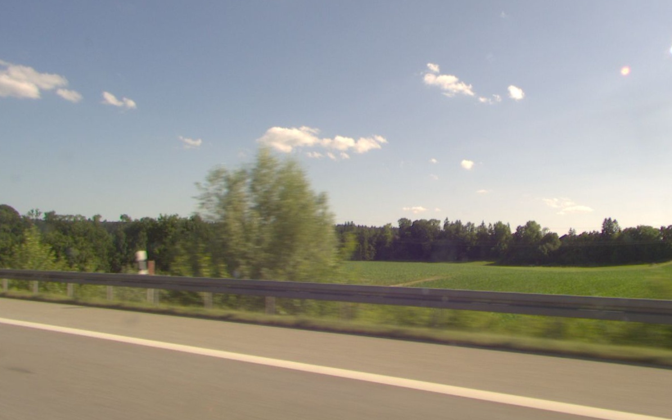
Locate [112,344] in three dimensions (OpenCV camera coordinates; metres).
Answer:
(-3.32, 1.94, 8.67)

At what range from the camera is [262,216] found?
21648 millimetres

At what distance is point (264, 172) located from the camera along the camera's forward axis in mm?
20436

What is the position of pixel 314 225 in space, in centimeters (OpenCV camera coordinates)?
(-74, 56, 2020)

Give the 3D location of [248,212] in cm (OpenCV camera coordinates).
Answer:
(-309, 9, 2038)

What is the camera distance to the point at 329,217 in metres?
23.4

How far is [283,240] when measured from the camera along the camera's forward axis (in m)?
19.1

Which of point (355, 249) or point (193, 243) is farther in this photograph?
point (193, 243)

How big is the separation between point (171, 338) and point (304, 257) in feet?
35.5

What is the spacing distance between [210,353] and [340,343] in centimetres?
183

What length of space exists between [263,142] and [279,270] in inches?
184

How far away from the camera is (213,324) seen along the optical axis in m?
10.4

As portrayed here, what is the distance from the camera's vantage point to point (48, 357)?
773cm

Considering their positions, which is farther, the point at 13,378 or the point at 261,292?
the point at 261,292

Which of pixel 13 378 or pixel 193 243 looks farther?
pixel 193 243

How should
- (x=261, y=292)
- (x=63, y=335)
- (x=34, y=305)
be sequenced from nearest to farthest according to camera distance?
1. (x=63, y=335)
2. (x=261, y=292)
3. (x=34, y=305)

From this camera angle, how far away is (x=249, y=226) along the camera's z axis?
1859cm

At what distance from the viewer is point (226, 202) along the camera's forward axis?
2002cm

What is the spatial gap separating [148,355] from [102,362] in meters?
0.58

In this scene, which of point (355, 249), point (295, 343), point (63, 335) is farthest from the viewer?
point (355, 249)

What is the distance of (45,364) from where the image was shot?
7.22m

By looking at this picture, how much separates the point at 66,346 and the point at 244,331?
2.54 meters

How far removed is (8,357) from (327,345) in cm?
416
